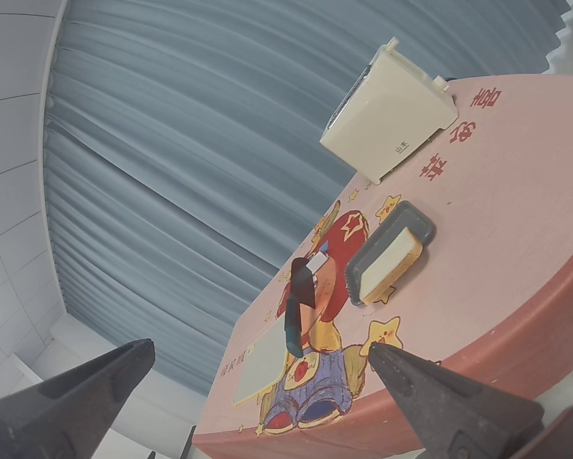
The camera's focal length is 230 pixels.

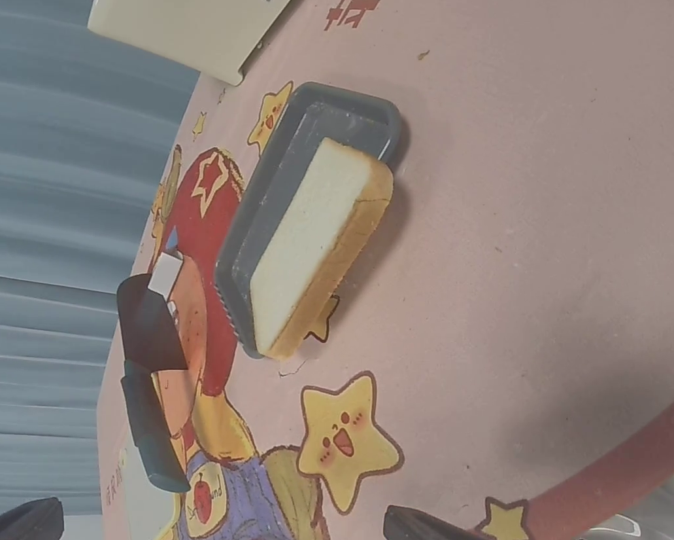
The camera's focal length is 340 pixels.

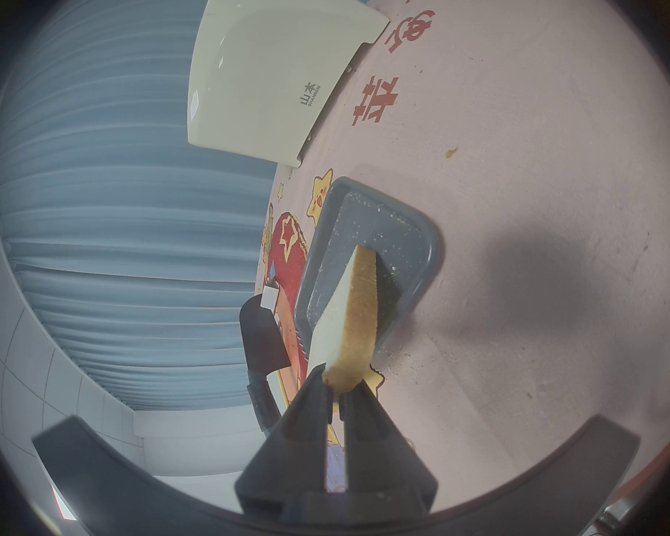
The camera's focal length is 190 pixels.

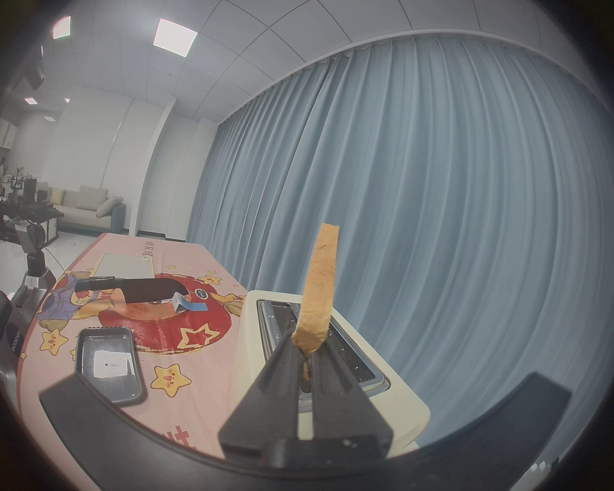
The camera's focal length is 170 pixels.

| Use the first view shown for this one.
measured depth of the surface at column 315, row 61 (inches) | 34 |
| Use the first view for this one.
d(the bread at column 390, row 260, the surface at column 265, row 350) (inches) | 16 |
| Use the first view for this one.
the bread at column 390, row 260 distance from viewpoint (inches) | 10 |
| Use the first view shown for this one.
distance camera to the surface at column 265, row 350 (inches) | 20 |
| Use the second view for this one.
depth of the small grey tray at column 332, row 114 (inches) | 8 |
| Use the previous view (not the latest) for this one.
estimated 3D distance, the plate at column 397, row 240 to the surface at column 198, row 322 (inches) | 61 |
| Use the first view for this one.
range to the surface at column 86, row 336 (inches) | 97 |
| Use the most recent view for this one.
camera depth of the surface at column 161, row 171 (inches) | 101 |
